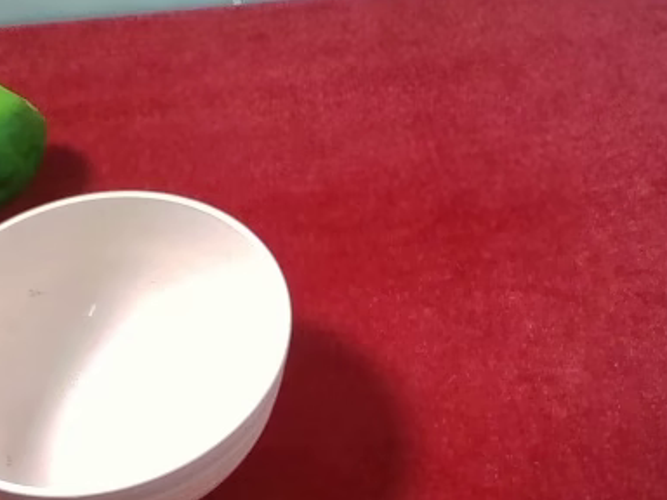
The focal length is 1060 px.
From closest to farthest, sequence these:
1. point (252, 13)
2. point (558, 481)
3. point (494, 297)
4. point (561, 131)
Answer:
point (558, 481) → point (494, 297) → point (561, 131) → point (252, 13)

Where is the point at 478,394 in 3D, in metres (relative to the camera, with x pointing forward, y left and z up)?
(0.457, -0.062, -0.062)

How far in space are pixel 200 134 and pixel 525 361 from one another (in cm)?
21.9

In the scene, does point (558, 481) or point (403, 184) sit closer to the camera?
point (558, 481)

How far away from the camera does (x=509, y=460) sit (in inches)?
17.10

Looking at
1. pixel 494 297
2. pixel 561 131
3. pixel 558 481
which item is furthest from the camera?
pixel 561 131

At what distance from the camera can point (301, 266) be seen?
1.671ft

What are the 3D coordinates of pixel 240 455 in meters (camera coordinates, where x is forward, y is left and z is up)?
(0.389, 0.034, -0.077)

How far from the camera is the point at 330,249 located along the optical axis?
0.52m

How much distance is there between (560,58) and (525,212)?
0.407ft

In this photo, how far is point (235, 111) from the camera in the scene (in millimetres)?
588

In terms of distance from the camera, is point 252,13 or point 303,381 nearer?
point 303,381

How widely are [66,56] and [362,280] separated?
24.6 centimetres

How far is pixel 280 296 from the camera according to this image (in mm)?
402

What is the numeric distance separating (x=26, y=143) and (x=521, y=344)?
0.25 m

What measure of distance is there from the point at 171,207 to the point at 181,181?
0.11m

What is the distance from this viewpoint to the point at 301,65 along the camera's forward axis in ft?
2.02

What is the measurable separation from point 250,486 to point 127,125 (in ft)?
0.78

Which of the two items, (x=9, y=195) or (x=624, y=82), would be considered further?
(x=624, y=82)

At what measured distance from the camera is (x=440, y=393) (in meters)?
0.46

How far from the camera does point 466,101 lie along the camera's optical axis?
0.59 metres

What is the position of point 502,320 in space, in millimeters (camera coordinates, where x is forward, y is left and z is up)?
(485, -76, -32)

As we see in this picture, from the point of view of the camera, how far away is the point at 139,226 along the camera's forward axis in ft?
1.49
